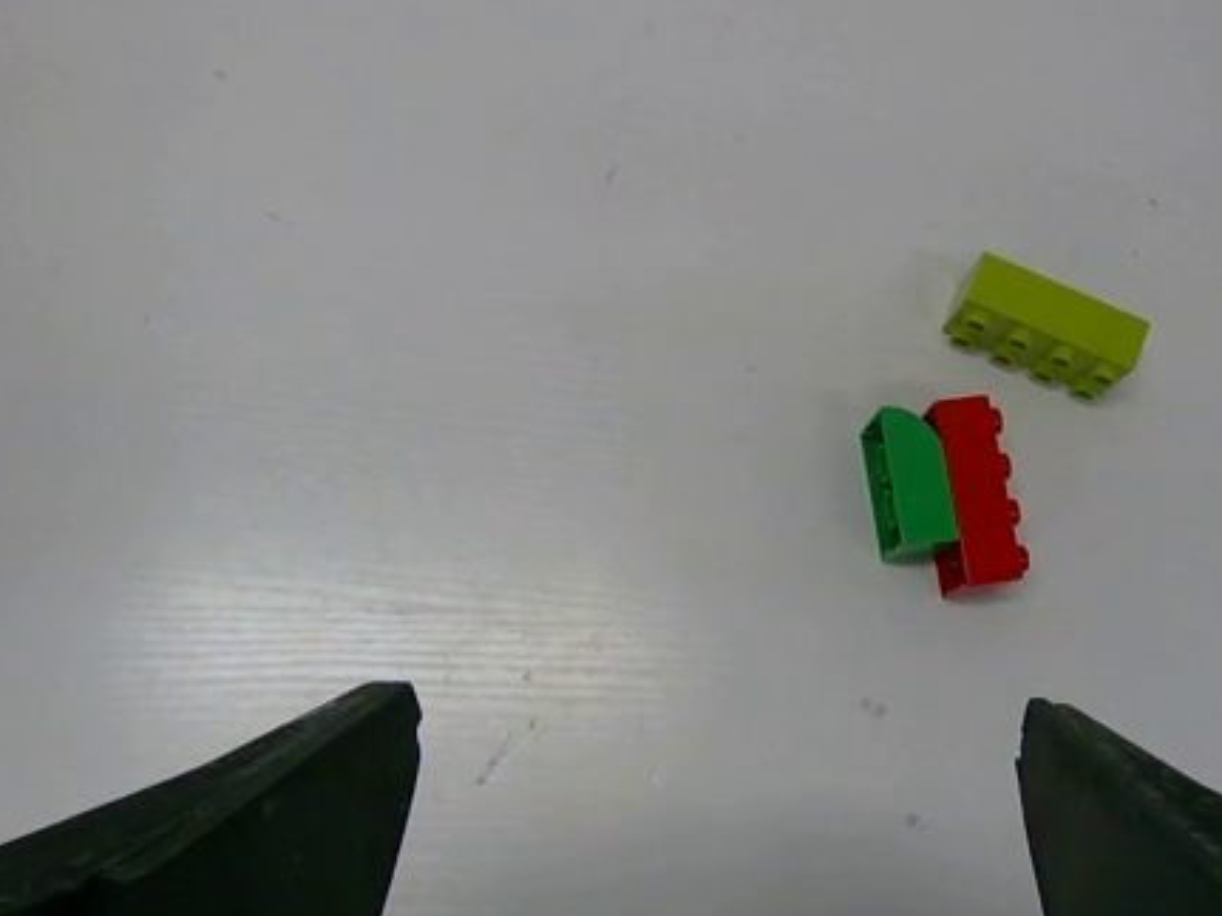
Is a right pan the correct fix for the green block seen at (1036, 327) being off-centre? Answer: yes
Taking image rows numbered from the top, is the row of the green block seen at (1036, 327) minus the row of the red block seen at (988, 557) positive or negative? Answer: negative
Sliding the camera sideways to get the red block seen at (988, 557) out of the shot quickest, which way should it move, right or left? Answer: left
